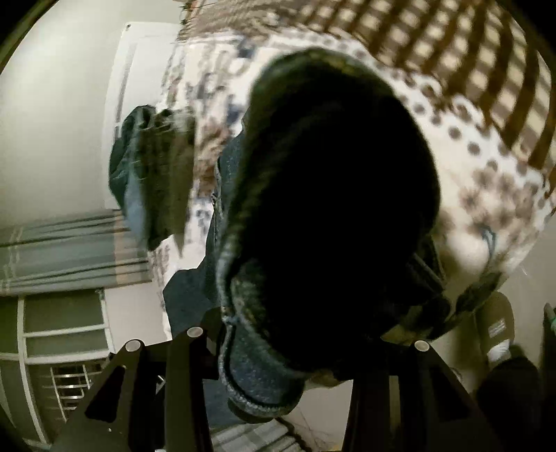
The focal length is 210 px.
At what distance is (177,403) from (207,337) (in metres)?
0.035

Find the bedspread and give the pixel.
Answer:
(462,174)

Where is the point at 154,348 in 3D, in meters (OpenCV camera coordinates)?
(-0.048, 0.044, 0.065)

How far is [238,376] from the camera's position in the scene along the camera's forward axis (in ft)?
0.205

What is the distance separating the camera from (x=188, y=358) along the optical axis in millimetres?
59

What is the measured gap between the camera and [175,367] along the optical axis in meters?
0.053

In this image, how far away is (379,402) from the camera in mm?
40

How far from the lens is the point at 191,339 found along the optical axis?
0.069 meters

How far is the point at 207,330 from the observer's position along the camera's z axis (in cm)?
7.7

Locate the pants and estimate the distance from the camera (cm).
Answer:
[264,376], 6.0 cm

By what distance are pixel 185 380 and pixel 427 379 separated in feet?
0.253

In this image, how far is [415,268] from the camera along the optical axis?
6.7 centimetres

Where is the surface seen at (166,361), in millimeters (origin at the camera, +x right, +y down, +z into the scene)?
(-37, 42, 55)

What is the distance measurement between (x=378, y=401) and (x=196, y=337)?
6.7 centimetres

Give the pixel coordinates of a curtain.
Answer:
(62,250)

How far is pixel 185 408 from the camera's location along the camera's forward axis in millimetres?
38

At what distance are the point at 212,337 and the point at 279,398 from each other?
0.034 metres
